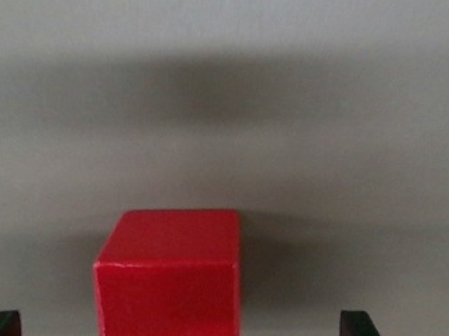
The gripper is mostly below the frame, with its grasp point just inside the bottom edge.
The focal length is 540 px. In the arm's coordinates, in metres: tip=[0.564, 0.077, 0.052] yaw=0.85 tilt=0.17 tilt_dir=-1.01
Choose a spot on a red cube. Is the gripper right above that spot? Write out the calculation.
Red cube: at (167, 297)
Going straight down, the gripper lands at: (185, 303)
Offset right in the image ≈ -0.006 m
Offset up in the image ≈ 0.003 m
Image right, in the arm's axes = (cos(yaw), sin(yaw)) = (cos(0.85), sin(0.85)) = (0.660, 0.751)
Image up, in the arm's axes = (-sin(yaw), cos(yaw)) = (-0.751, 0.660)
Move = offset right × image right + offset up × image up = -0.006 × (0.660, 0.751) + 0.003 × (-0.751, 0.660) = (-0.006, -0.003) m
Target = tip + move = (0.564, 0.077) + (-0.006, -0.003) = (0.558, 0.074) m
Distance to move = √((-0.006)² + (-0.003)²) = 0.007 m
Lined up (within 0.02 m)? 0.007 < 0.02, so yes
